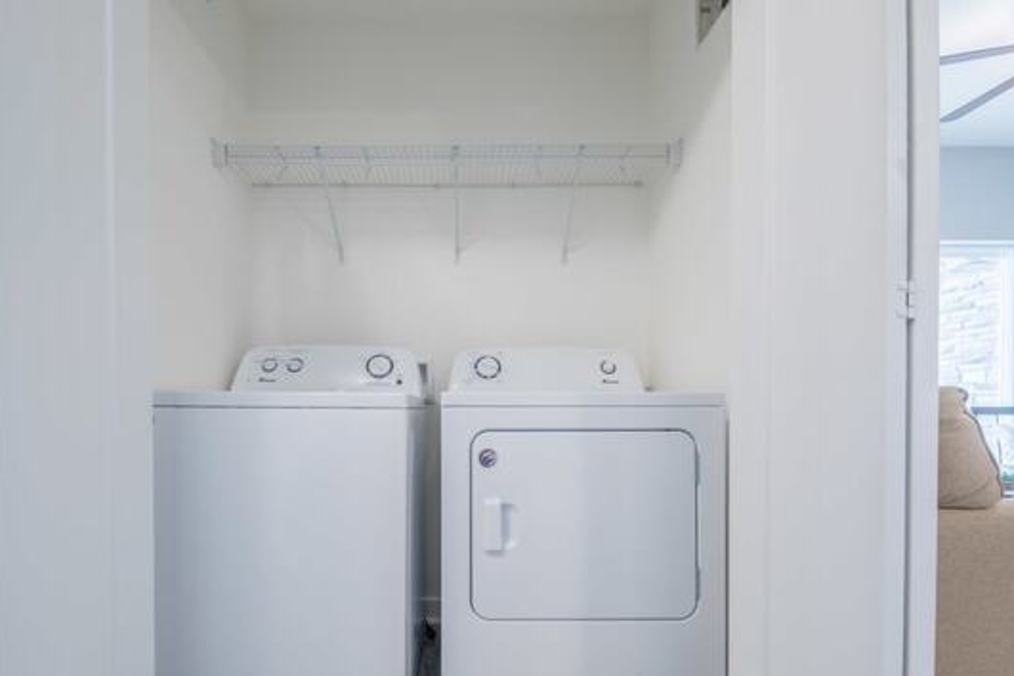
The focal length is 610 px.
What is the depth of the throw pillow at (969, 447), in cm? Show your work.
Edges: (961, 388), (960, 509)
Physical span ≈ 27.7 cm
Span in pixels = √((961 − 960)² + (509 − 388)²) = 121 px
Distance from the camera = focal length × physical span ÷ span in pixels = 610 × 27.7 ÷ 121 = 139.6 cm
